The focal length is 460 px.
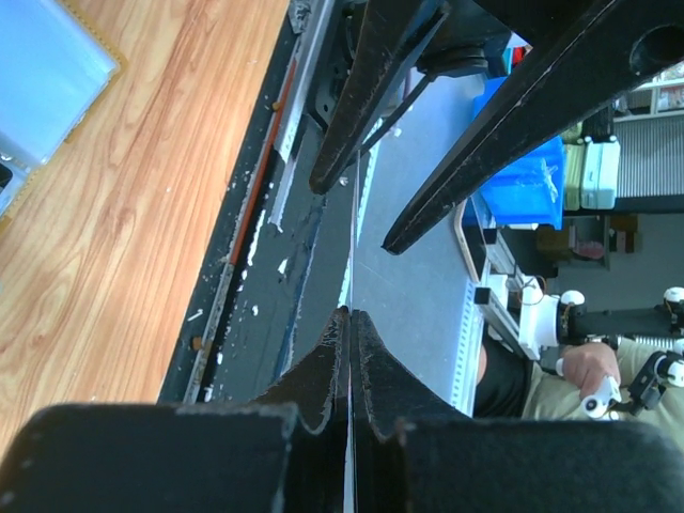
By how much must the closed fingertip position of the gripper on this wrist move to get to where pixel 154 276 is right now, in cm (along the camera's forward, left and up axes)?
(11.4, 10.9, 0.8)

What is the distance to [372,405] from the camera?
7.3 centimetres

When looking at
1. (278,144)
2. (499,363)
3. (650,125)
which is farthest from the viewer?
(650,125)

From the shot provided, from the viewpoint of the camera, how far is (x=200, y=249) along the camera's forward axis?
29.0cm

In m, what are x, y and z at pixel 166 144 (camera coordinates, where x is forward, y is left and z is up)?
(0.269, 0.101, 0.064)

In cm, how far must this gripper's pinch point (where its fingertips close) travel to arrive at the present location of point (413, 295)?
41.7

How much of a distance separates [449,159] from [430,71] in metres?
0.28

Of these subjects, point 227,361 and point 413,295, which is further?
point 413,295

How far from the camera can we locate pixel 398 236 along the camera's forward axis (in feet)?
0.44

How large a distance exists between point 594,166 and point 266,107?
403.4cm

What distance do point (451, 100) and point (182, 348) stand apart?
0.54 m

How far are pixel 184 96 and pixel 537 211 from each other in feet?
2.15

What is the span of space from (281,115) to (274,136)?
0.02 metres

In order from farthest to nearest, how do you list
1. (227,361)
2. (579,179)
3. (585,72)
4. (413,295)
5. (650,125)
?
1. (650,125)
2. (579,179)
3. (413,295)
4. (227,361)
5. (585,72)

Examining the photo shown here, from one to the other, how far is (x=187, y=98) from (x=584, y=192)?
164.63 inches

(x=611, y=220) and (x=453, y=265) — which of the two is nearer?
(x=453, y=265)

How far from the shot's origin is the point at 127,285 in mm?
250

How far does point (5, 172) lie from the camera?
19.4cm

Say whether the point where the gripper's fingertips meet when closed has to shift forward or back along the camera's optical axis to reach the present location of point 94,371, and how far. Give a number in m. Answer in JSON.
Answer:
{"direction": "forward", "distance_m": 0.086}

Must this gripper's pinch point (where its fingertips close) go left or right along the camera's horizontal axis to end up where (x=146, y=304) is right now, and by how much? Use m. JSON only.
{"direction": "left", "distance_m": 0.111}

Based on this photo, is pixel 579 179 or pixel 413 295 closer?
pixel 413 295

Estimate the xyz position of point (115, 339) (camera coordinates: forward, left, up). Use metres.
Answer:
(0.244, 0.119, -0.044)

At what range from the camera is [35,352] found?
212mm

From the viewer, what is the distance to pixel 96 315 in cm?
23.6

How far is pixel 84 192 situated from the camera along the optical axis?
0.23 meters

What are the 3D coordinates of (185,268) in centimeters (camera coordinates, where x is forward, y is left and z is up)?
(28.1, 9.4, -0.8)

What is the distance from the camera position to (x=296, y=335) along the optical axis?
0.37m
